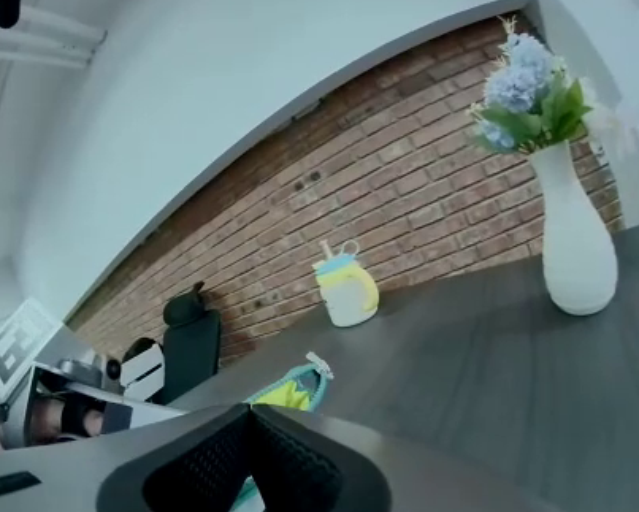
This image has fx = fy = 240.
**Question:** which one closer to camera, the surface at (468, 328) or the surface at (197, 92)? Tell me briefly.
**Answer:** the surface at (468, 328)

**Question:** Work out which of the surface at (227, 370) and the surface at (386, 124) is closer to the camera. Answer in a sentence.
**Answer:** Pretty sure it's the surface at (227, 370).

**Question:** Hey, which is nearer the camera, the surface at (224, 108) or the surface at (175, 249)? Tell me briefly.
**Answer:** The surface at (224, 108).

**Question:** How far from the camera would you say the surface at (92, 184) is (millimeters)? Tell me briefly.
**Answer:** Roughly 1029 mm.

